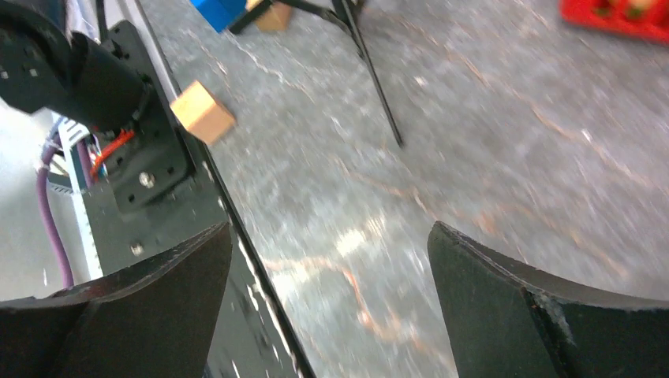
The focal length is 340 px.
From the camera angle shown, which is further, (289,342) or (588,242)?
(289,342)

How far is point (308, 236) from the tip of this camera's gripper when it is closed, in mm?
81

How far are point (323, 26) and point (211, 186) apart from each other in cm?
15.6

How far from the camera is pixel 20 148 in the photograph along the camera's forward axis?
338 millimetres

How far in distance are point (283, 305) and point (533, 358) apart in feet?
0.558

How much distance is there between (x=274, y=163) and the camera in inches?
9.90

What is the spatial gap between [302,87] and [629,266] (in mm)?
230

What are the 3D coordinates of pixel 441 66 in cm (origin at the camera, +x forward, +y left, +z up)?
(23.5, -7.5, 8.6)

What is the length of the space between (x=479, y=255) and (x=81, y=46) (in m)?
0.288

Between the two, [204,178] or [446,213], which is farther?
[204,178]

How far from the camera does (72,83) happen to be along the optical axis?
0.756 feet

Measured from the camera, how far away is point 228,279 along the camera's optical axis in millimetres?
235

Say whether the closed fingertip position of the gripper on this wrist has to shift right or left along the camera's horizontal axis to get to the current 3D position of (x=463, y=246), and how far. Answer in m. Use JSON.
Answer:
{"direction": "right", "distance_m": 0.044}

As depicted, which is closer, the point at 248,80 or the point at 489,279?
the point at 489,279

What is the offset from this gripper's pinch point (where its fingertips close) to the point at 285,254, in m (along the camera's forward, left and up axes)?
(0.080, 0.030, -0.027)

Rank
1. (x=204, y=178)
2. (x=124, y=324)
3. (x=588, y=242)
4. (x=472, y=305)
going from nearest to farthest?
(x=124, y=324) → (x=472, y=305) → (x=588, y=242) → (x=204, y=178)

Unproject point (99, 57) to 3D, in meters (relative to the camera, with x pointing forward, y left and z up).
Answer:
(0.246, 0.170, 0.097)

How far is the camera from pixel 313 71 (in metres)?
0.264

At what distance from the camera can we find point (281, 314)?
22.1 centimetres

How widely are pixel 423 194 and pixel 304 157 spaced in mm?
87

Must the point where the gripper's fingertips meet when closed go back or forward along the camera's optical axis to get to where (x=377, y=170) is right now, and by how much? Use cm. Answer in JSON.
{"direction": "forward", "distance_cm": 7.8}

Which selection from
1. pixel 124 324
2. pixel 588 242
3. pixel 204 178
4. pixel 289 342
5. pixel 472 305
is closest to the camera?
pixel 124 324

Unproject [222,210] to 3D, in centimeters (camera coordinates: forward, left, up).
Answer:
(25.2, 8.1, -1.5)

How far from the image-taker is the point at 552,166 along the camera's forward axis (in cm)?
19.7

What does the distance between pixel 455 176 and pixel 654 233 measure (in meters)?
0.102

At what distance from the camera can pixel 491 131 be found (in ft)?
0.697

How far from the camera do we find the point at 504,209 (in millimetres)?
198
